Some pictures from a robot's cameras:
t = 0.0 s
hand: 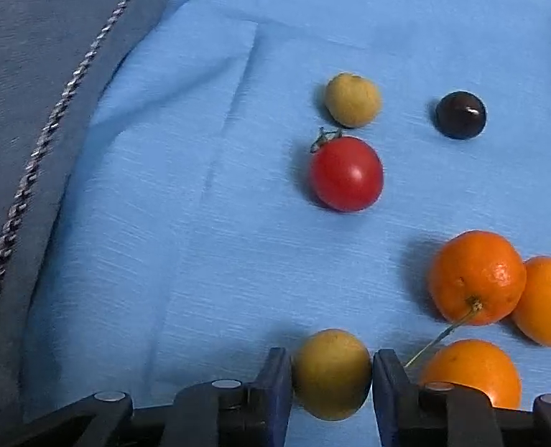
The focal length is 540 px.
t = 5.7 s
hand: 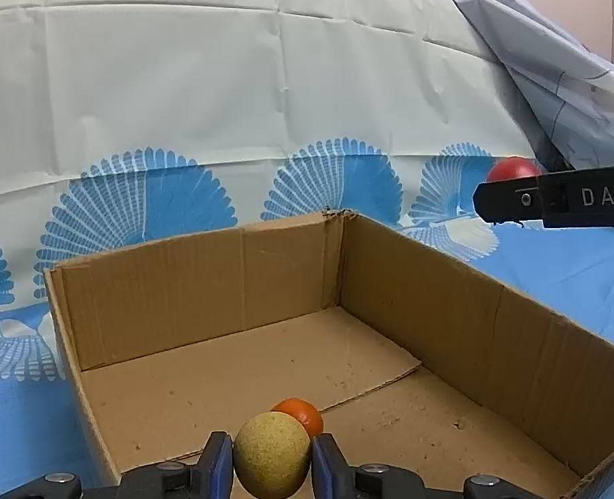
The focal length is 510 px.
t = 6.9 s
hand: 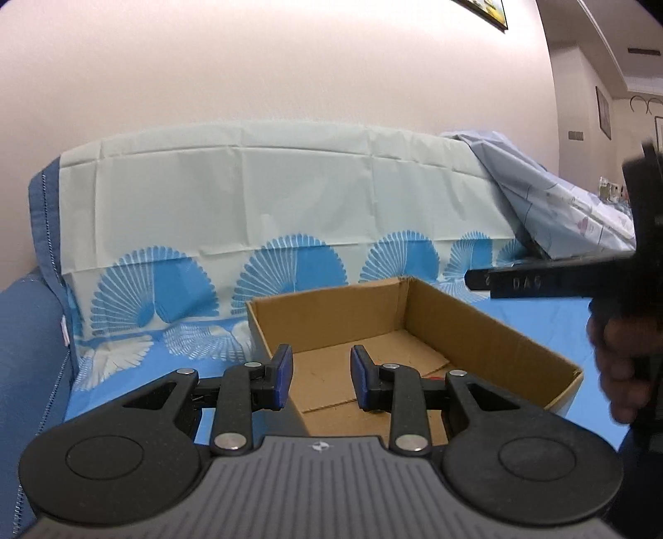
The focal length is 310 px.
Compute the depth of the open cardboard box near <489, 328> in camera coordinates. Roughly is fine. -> That's 37 centimeters.
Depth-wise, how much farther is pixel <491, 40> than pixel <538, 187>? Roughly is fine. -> Looks like 19 centimeters.
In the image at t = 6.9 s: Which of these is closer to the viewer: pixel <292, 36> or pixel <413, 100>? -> Pixel <292, 36> sits closer.
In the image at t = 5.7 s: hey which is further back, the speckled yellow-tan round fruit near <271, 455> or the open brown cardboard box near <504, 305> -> It would be the open brown cardboard box.
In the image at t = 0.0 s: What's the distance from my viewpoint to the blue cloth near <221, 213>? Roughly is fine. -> Depth: 22 centimeters.
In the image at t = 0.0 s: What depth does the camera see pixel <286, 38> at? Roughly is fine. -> Somewhere near 28 centimeters.
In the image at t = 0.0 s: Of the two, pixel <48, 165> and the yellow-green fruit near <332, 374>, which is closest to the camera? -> The yellow-green fruit near <332, 374> sits closer.
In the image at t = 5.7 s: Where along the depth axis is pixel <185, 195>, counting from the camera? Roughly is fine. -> Its depth is about 62 centimeters.
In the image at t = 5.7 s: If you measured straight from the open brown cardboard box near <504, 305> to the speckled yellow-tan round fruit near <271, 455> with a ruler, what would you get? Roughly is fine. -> About 26 centimeters.
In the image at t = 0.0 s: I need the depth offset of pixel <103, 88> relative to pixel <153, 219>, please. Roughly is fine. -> Pixel <103, 88> is 4 centimeters farther back.
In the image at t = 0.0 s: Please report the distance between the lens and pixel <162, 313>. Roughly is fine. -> Looks like 19 centimeters.
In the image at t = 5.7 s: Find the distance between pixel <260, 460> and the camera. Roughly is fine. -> Looks like 13 centimeters.
